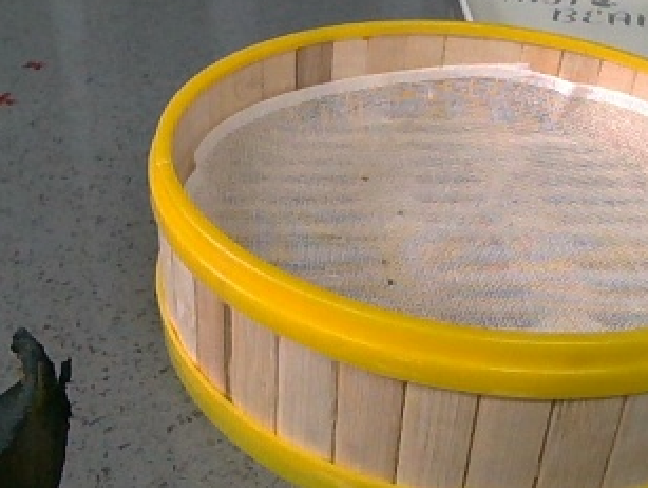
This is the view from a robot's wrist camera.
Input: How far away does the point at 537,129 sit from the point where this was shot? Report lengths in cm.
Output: 36.9
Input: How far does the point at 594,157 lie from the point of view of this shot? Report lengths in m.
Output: 0.354
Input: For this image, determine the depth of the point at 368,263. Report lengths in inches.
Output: 11.4
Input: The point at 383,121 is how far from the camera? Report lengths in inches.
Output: 14.6
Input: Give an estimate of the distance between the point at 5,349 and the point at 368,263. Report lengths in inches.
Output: 5.0
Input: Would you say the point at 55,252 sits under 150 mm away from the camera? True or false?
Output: False.
